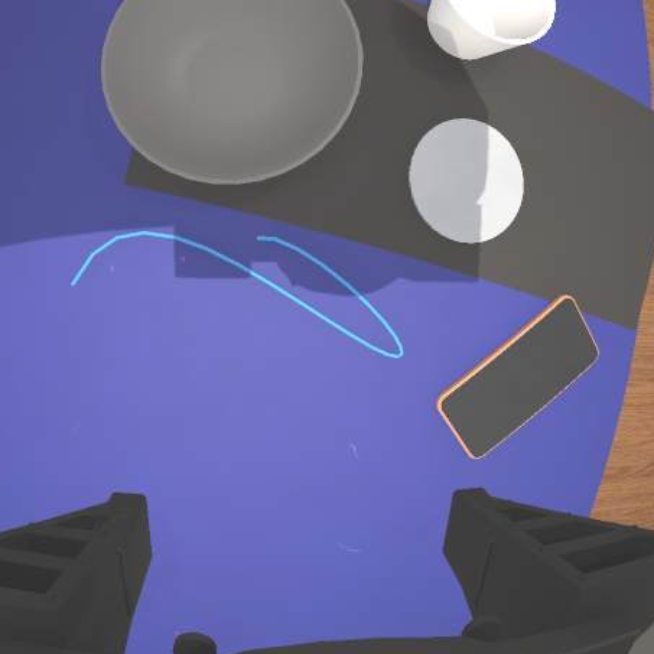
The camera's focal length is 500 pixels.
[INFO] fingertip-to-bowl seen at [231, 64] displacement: Left by 1.2 inches; up by 7.6 inches; forward by 10.6 inches.
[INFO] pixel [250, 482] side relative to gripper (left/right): Left.
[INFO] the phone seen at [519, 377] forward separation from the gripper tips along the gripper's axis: 10.4 inches.
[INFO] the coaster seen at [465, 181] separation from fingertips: 12.8 inches.
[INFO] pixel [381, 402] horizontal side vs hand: Right.
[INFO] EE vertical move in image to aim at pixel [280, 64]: Up.
